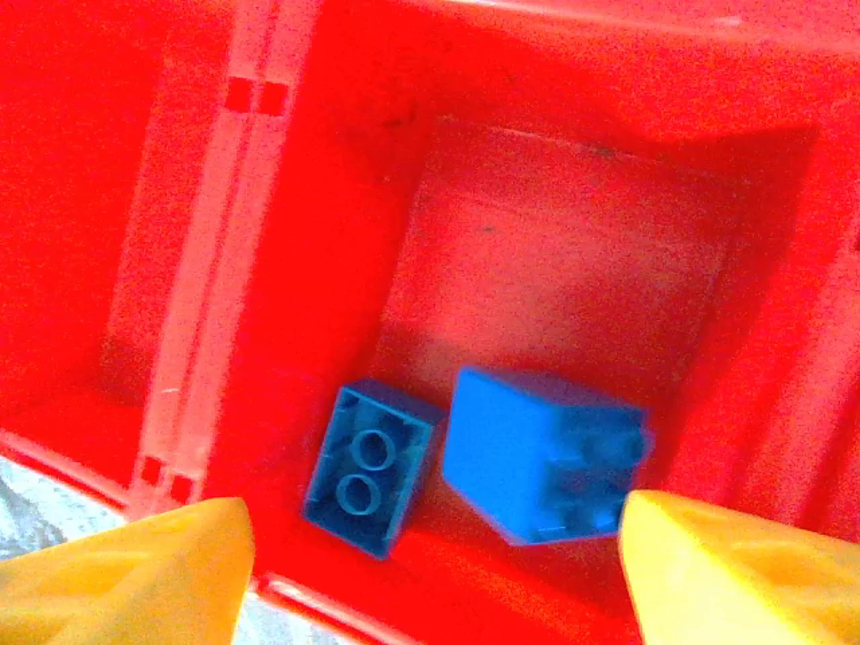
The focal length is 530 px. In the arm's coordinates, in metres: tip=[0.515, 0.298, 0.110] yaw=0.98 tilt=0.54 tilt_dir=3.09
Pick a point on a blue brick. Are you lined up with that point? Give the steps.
Blue brick: pixel (374, 450)
Going straight down, the gripper lands at: (476, 475)
Gap right in the picture ~ -0.039 m
Gap up in the picture ~ -0.002 m
Picture right, in the arm's axes = (cos(yaw), sin(yaw)) = (cos(0.98), sin(0.98)) = (0.557, 0.830)
Picture up, in the arm's axes = (-sin(yaw), cos(yaw)) = (-0.830, 0.557)
Move = gap right * picture right + gap up * picture up = -0.039 * (0.557, 0.830) + (-0.002) * (-0.830, 0.557) = (-0.020, -0.033) m
Goal = tip + move = (0.515, 0.298) + (-0.020, -0.033) = (0.495, 0.265) m
Length of the move = sqrt((-0.020)**2 + (-0.033)**2) = 0.039 m
Lined up (within 0.02 m)? 0.039 >= 0.02, so no
